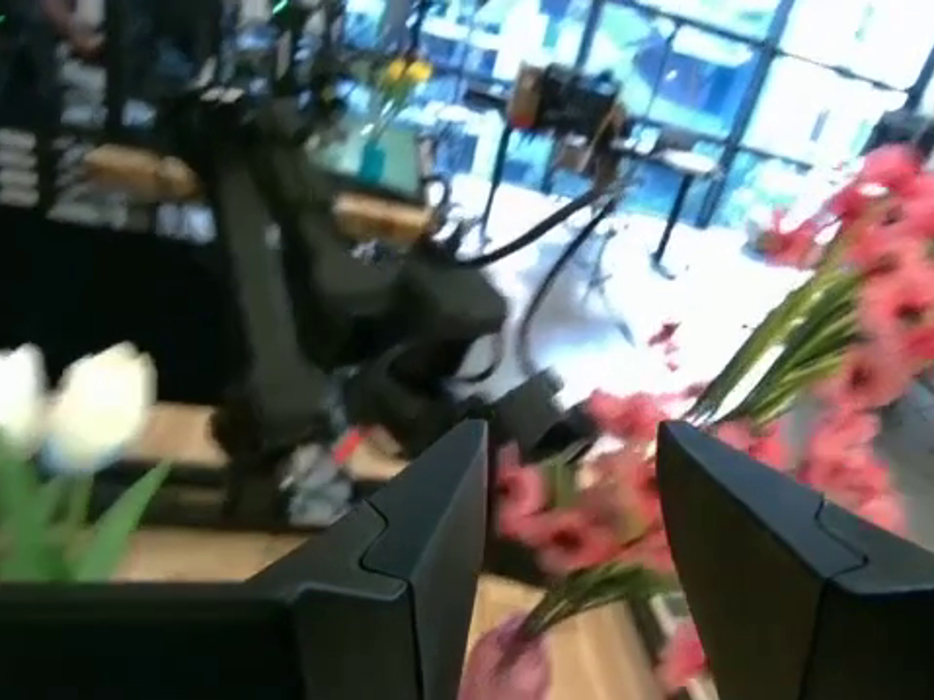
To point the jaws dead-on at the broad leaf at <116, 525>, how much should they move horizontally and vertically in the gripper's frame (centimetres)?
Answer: Left 18.6 cm / down 11.1 cm.
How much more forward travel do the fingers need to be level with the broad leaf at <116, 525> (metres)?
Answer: 0.127 m.
